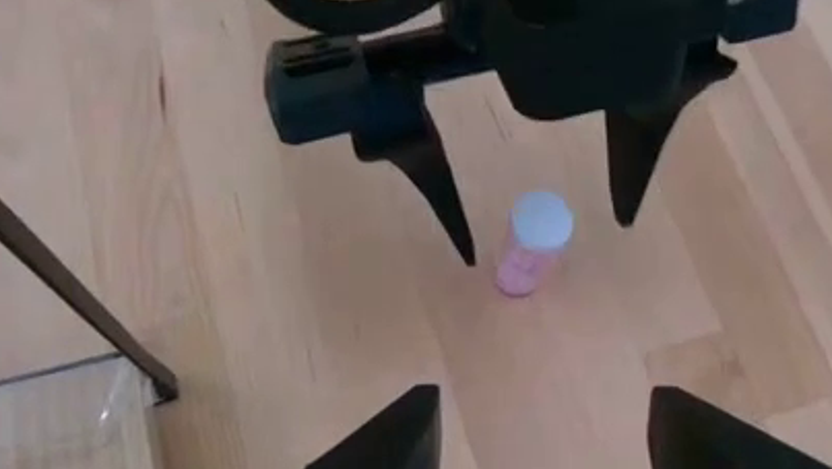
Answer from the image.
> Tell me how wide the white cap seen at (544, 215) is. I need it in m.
0.025
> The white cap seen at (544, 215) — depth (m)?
0.276
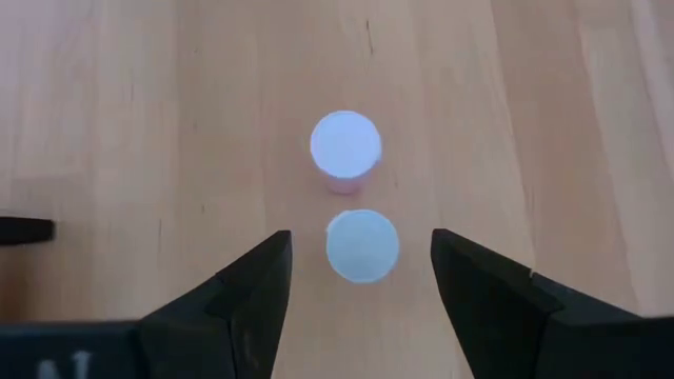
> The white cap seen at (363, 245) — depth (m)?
0.121
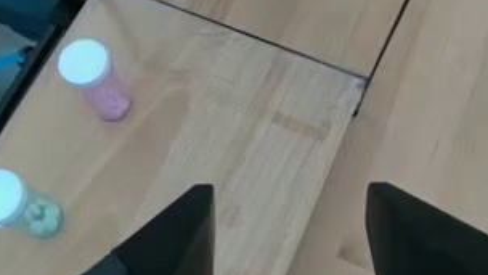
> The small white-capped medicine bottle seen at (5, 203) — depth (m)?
0.249
